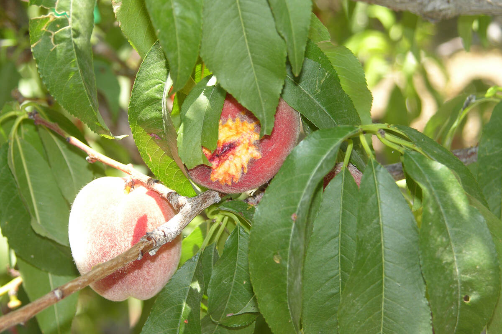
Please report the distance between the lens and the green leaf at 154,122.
35.9 centimeters
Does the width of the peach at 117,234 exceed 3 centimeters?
Yes
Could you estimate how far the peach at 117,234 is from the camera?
37.4 centimeters
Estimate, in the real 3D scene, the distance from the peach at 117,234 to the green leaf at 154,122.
6.2 centimeters
